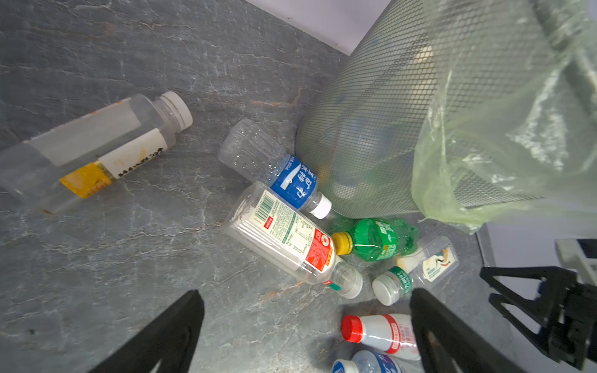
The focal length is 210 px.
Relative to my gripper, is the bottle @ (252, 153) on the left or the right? left
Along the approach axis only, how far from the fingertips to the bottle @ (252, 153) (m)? 0.177 metres
